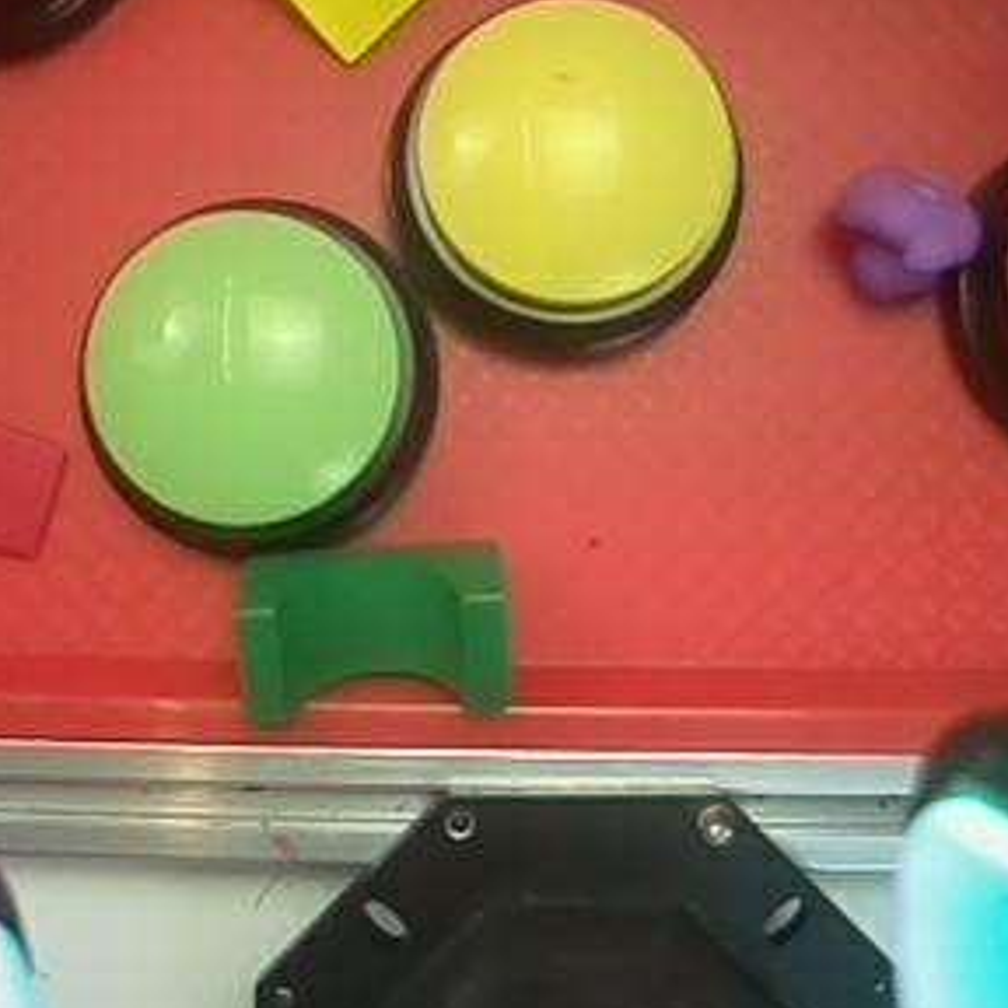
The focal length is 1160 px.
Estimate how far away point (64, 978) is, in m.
0.282
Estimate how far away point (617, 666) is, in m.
0.291
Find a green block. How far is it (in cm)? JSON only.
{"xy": [369, 631], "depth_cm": 27.3}
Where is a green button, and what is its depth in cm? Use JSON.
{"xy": [250, 362], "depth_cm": 25.8}
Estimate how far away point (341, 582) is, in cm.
26.8
